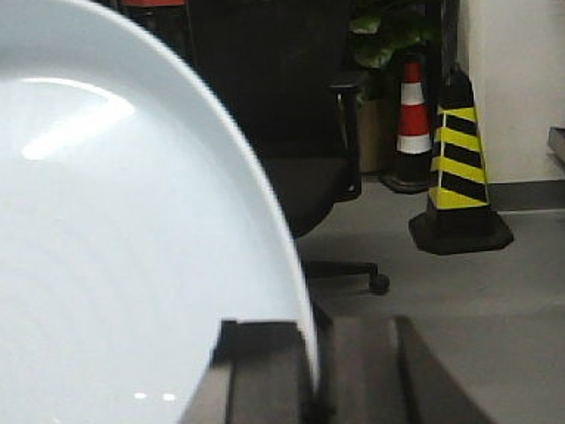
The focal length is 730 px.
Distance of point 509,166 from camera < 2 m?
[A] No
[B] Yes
[A]
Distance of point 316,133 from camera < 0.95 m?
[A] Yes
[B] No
[B]
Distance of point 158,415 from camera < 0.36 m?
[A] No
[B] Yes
[B]
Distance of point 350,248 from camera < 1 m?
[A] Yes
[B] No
[B]
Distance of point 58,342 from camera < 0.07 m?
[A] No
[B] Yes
[A]
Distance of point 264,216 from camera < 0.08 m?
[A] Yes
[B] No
[B]
